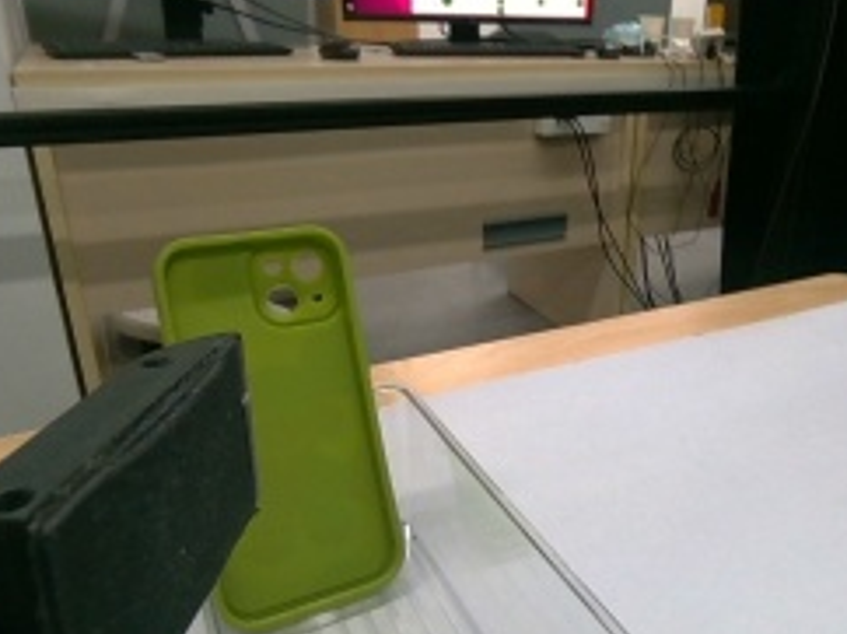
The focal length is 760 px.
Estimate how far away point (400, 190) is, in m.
1.526
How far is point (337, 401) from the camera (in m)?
0.317
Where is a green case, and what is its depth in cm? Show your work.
Location: (257, 285)
Opposite edges: (242, 234), (319, 612)
Size in pixels = √((319 - 242)² + (612 - 234)²) = 386 px
True size ≈ 15.4 cm
Distance from the camera = focal length · true size / size in pixels = 760 · 15.4 / 386 = 30.3 cm
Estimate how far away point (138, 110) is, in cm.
97.9
